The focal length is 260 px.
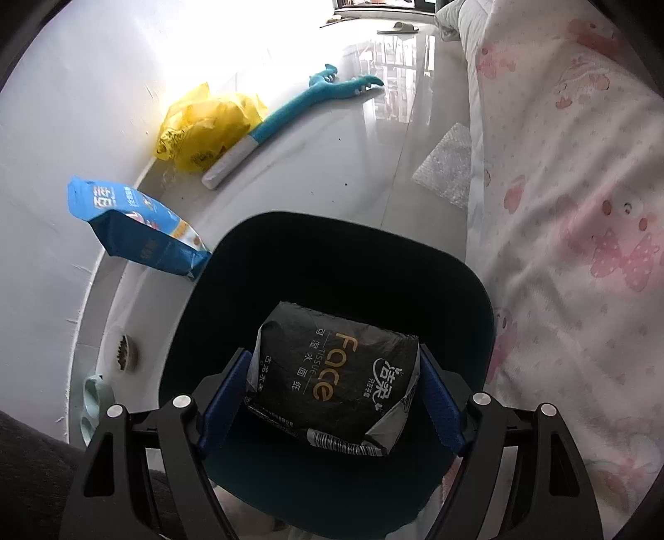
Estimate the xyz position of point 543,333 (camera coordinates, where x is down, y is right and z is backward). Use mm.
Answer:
(23, 93, -81)

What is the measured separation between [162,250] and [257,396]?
0.455 meters

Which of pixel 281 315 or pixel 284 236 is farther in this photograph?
pixel 284 236

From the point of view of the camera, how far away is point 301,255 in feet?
0.679

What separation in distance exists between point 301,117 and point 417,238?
20.32 inches

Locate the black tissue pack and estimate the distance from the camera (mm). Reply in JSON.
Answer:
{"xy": [336, 374], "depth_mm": 98}

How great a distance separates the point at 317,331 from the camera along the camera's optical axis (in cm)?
11.1

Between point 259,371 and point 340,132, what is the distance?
0.664 meters

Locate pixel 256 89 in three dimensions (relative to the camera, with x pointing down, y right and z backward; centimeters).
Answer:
(-77.1, -30.4, -78.7)

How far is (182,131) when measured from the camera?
0.514 m

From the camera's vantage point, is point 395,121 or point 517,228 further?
point 395,121

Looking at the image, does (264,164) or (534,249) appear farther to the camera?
(264,164)

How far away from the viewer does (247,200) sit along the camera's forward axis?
57.7 cm

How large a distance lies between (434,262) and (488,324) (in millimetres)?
55

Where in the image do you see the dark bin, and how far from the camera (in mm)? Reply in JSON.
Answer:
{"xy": [332, 258], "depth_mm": 195}

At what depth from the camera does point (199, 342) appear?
198 millimetres

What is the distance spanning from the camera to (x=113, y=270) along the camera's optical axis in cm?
56.6

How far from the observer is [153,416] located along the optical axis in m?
0.064

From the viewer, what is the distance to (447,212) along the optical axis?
47.3cm
